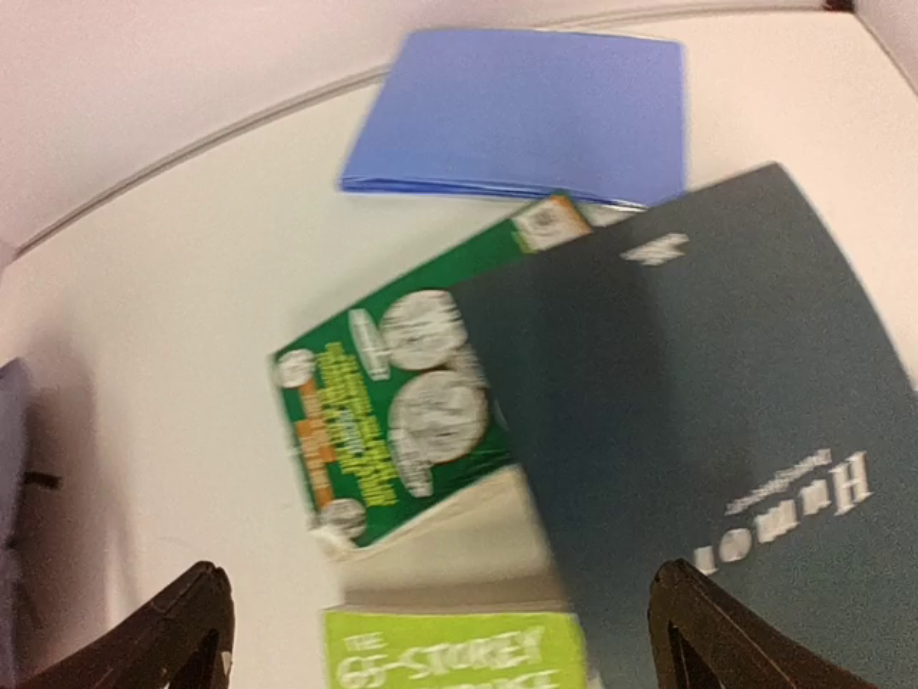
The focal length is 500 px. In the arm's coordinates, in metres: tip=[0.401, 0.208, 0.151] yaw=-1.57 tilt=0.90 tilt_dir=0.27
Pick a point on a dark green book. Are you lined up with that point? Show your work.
Dark green book: pixel (389, 404)
Where the gripper would land if lowered vertically: (550, 559)
Offset right in the image ≈ -0.074 m
Offset up in the image ≈ 0.080 m
Image right, in the arm's axes = (cos(yaw), sin(yaw)) = (cos(-1.57), sin(-1.57)) = (0.001, -1.000)
Image up, in the arm's axes = (-sin(yaw), cos(yaw)) = (1.000, 0.001)
Move = offset right × image right + offset up × image up = -0.074 × (0.001, -1.000) + 0.080 × (1.000, 0.001) = (0.080, 0.074) m
Target = tip + move = (0.401, 0.208) + (0.080, 0.074) = (0.481, 0.282) m
Distance to move = √(0.080² + 0.074²) = 0.109 m
Lined up (within 0.02 m)? 0.109 ≥ 0.02, so no
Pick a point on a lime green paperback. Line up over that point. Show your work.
Lime green paperback: pixel (452, 653)
Where the gripper would land if lowered vertically: (550, 559)
Offset right in the image ≈ -0.043 m
Offset up in the image ≈ -0.044 m
Image right, in the arm's axes = (cos(yaw), sin(yaw)) = (cos(-1.57), sin(-1.57)) = (0.001, -1.000)
Image up, in the arm's axes = (-sin(yaw), cos(yaw)) = (1.000, 0.001)
Move = offset right × image right + offset up × image up = -0.043 × (0.001, -1.000) + (-0.044) × (1.000, 0.001) = (-0.044, 0.043) m
Target = tip + move = (0.401, 0.208) + (-0.044, 0.043) = (0.357, 0.251) m
Distance to move = √((-0.044)² + 0.043²) = 0.062 m
Already lined up (within 0.02 m)? 0.062 ≥ 0.02, so no
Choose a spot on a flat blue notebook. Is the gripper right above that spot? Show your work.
Flat blue notebook: pixel (524, 116)
Where the gripper would land if lowered vertically: (550, 559)
Offset right in the image ≈ 0.010 m (as if seen from straight overhead; perspective puts the point's pixel left of the landing spot)
Offset up in the image ≈ 0.273 m
Image right, in the arm's axes = (cos(yaw), sin(yaw)) = (cos(-1.57), sin(-1.57)) = (0.001, -1.000)
Image up, in the arm's axes = (-sin(yaw), cos(yaw)) = (1.000, 0.001)
Move = offset right × image right + offset up × image up = 0.010 × (0.001, -1.000) + 0.273 × (1.000, 0.001) = (0.273, -0.010) m
Target = tip + move = (0.401, 0.208) + (0.273, -0.010) = (0.674, 0.198) m
Distance to move = √(0.273² + (-0.010)²) = 0.273 m
Lined up (within 0.02 m)? 0.273 ≥ 0.02, so no
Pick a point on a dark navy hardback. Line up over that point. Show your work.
Dark navy hardback: pixel (717, 404)
Where the gripper would land if lowered vertically: (550, 559)
Offset right in the image ≈ 0.076 m
Offset up in the image ≈ 0.054 m
Image right, in the arm's axes = (cos(yaw), sin(yaw)) = (cos(-1.57), sin(-1.57)) = (0.001, -1.000)
Image up, in the arm's axes = (-sin(yaw), cos(yaw)) = (1.000, 0.001)
Move = offset right × image right + offset up × image up = 0.076 × (0.001, -1.000) + 0.054 × (1.000, 0.001) = (0.054, -0.076) m
Target = tip + move = (0.401, 0.208) + (0.054, -0.076) = (0.455, 0.132) m
Distance to move = √(0.054² + (-0.076)²) = 0.093 m
Already lined up (within 0.02 m)? 0.093 ≥ 0.02, so no
